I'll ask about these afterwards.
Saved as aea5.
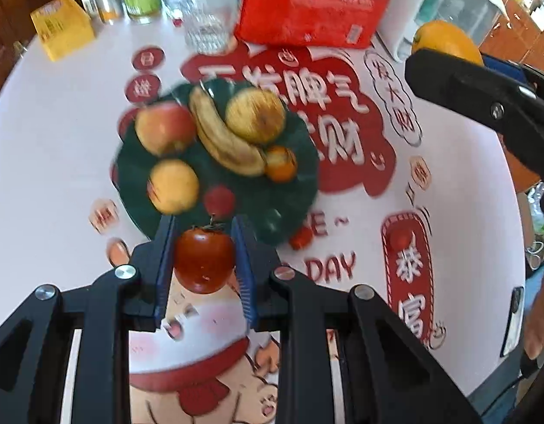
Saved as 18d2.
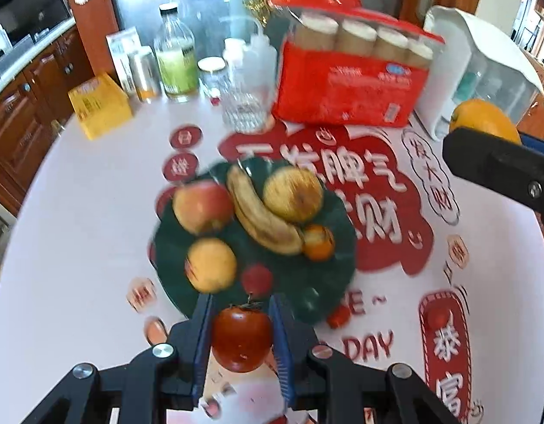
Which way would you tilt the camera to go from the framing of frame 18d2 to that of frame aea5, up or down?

down

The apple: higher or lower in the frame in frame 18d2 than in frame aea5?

lower

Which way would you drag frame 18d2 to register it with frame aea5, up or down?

up

